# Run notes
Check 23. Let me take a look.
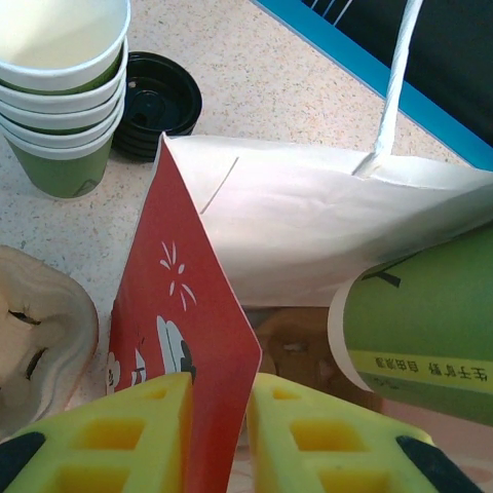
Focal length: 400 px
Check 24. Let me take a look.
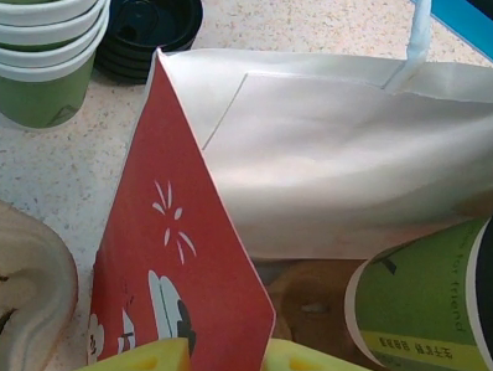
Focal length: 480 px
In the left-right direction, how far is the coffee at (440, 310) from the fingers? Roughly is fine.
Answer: right 0.08 meters
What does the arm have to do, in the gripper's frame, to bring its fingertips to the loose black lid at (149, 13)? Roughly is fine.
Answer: left 0.06 meters, then up 0.02 meters, then forward 0.31 meters
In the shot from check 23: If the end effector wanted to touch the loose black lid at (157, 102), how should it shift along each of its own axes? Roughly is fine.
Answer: left 0.06 meters, then up 0.02 meters, then forward 0.31 meters
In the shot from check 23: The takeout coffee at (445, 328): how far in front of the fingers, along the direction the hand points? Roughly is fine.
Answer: 0.04 meters
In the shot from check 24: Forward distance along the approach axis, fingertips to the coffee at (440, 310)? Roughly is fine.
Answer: 0.07 meters
